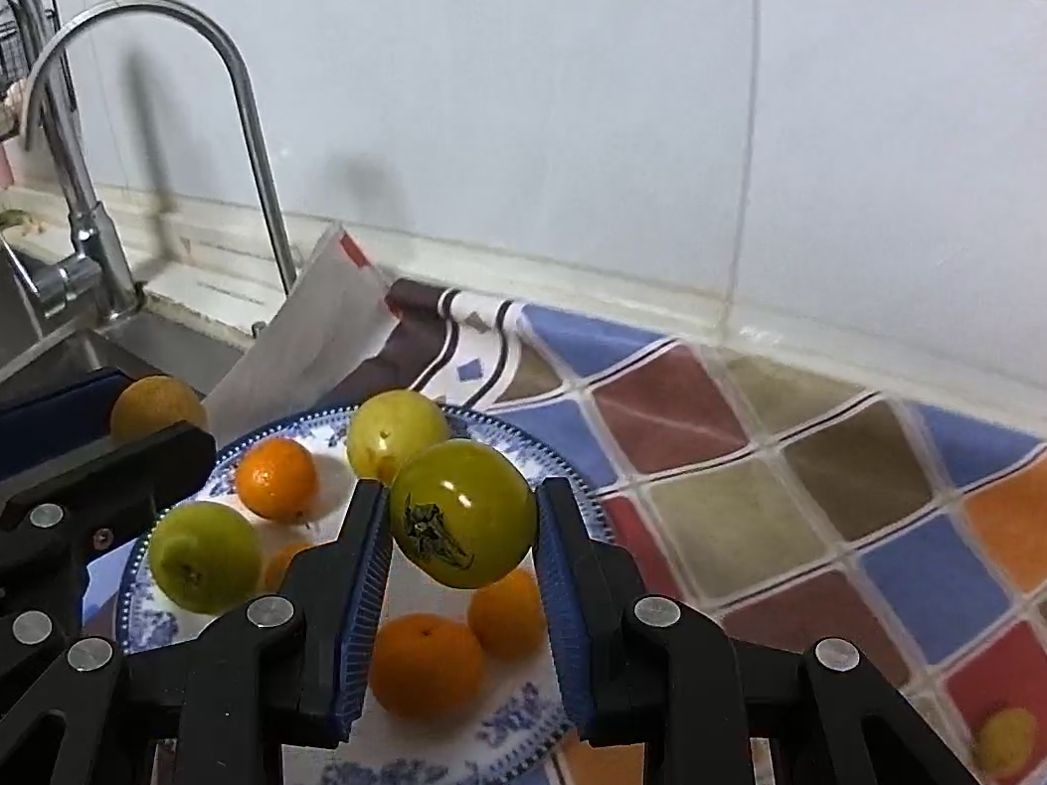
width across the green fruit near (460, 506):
2.7 centimetres.
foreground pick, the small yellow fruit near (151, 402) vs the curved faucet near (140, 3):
The small yellow fruit.
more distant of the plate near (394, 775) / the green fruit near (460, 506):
The plate.
